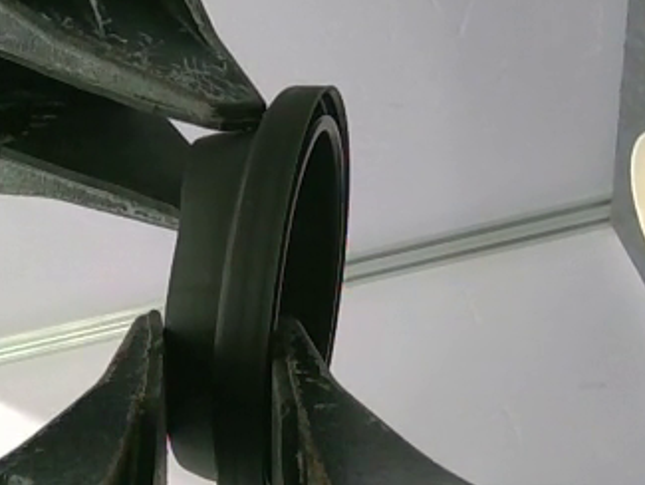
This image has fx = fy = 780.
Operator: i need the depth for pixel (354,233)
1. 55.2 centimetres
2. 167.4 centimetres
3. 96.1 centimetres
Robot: 3
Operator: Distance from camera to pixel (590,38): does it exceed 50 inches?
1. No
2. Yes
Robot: 1
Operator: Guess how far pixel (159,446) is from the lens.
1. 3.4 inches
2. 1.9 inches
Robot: 1
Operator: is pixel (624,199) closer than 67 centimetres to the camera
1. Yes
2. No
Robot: 2
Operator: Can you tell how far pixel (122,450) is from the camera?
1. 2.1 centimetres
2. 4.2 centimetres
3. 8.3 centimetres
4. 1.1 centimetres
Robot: 3
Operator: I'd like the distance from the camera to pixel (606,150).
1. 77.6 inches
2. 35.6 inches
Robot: 2
